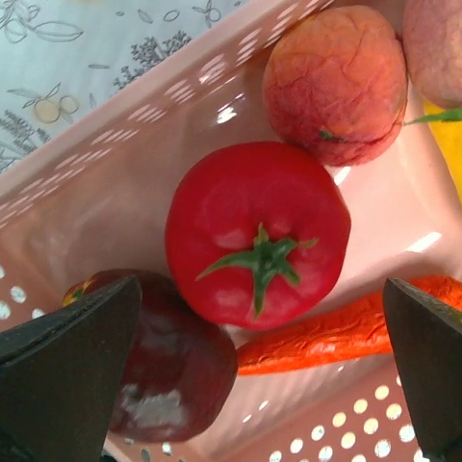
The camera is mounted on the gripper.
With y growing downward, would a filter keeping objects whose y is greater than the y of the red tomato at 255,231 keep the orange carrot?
yes
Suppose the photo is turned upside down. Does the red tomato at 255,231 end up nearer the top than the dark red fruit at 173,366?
no
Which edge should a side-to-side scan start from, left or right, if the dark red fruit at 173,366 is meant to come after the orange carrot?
right
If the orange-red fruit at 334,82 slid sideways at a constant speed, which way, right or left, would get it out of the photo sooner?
right
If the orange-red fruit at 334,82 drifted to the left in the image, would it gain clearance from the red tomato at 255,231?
no
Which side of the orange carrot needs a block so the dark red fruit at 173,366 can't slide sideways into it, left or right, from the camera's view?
left
